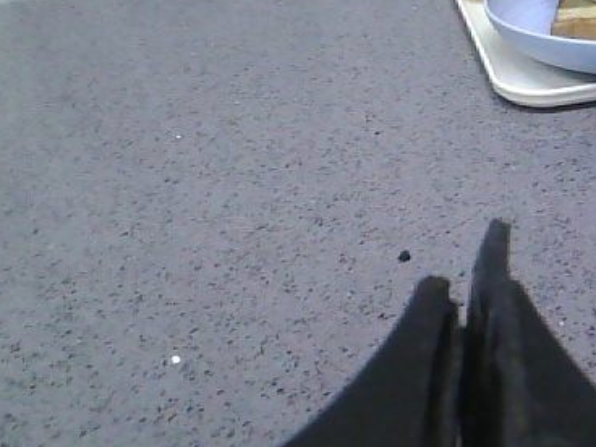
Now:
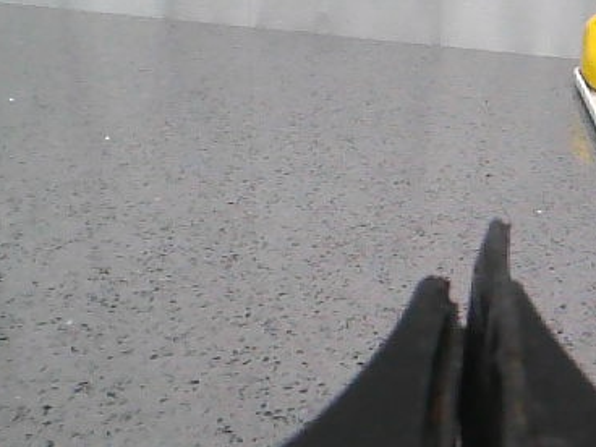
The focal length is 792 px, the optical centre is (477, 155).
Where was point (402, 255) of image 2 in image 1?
[305, 253]
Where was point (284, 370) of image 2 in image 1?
[212, 418]
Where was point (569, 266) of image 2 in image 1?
[465, 225]
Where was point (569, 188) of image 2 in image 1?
[457, 128]
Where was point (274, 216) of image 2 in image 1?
[173, 238]
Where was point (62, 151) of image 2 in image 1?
out of view
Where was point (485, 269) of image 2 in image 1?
on the gripper
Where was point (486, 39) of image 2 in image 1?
out of view
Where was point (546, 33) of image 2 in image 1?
out of view
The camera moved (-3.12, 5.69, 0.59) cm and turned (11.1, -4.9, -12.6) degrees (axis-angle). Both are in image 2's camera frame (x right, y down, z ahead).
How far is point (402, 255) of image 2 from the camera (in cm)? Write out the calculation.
Same point in image 1: (305, 253)
Lens distortion: small
Without the rotation = (305, 253) rotated by (-11.1, 4.9, 12.6) degrees = (335, 376)
Parallax in y = 376 - 255 = 121 px
Pixels from centre = 376 - 155 = 221 px
Depth = (focal length * move down - pixels from centre * move ahead) / parallax = (792 * 5.69 - 221 * 0.59) / 121 = (4506.48 - 130.39) / 121 = 4376.09 / 121 = 36.2 cm
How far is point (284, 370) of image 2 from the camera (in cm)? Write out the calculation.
Same point in image 1: (212, 418)
Lens distortion: small
Without the rotation = (212, 418) rotated by (-11.1, 4.9, 12.6) degrees = (197, 528)
Parallax in y = 528 - 370 = 158 px
Pixels from centre = 528 - 155 = 373 px
Depth = (focal length * move down - pixels from centre * move ahead) / parallax = (792 * 5.69 - 373 * 0.59) / 158 = (4506.48 - 220.07) / 158 = 4286.41 / 158 = 27.1 cm
